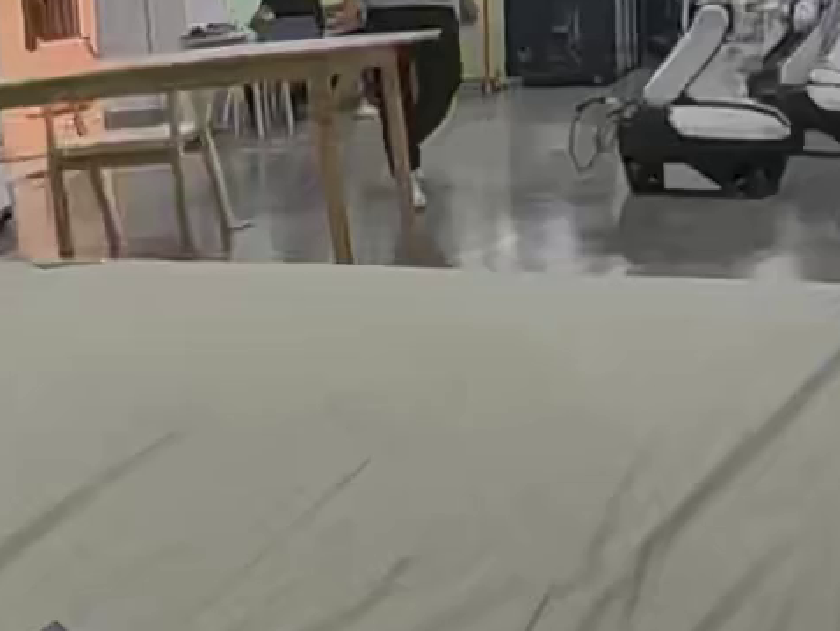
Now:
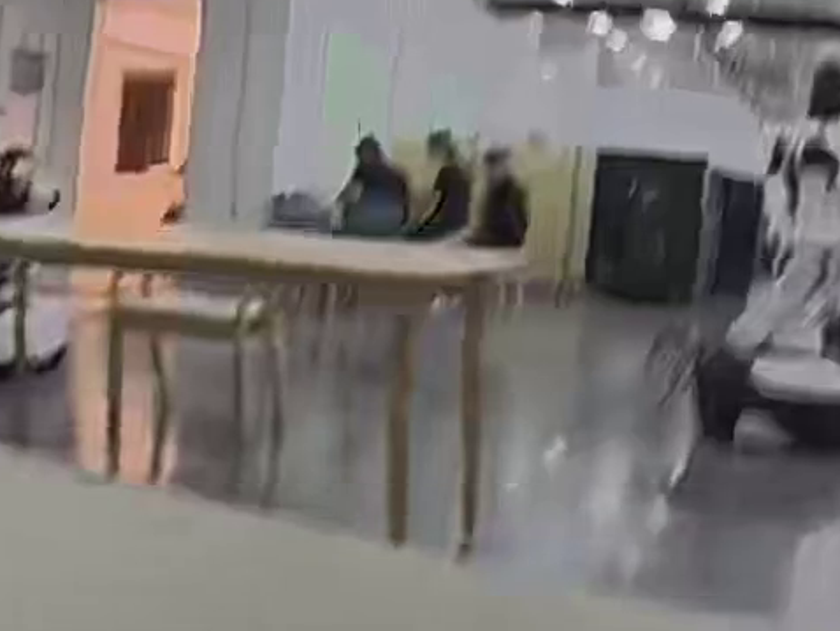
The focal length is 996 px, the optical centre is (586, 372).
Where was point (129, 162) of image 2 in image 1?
[39, 34]
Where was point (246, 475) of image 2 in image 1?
hidden
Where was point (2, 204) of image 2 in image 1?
out of view
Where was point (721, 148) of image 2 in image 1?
out of view
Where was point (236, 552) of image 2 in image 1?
[200, 292]
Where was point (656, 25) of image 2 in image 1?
out of view
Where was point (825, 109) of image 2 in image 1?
out of view
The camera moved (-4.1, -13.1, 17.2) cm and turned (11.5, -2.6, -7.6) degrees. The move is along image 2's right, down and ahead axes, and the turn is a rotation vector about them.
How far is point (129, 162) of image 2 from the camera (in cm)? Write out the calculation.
Match in image 1: (39, 34)
Lens distortion: too large to triangulate
Depth: about 762.3 cm
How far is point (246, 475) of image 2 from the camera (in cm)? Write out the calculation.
Match in image 1: hidden, so can't triangulate
Depth: about 307.4 cm
